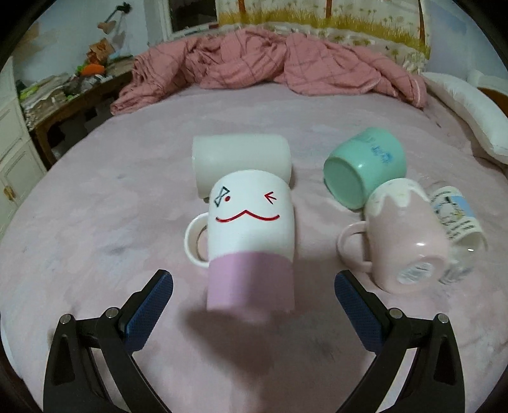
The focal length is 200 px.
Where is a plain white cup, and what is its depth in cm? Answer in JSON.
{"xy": [217, 155], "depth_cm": 20.0}
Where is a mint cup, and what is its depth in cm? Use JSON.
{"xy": [371, 158], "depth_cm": 17.7}
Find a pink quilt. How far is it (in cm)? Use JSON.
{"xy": [313, 66], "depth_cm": 60.0}
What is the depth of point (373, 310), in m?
0.066
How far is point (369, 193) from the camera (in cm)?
18.1
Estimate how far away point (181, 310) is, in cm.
15.0
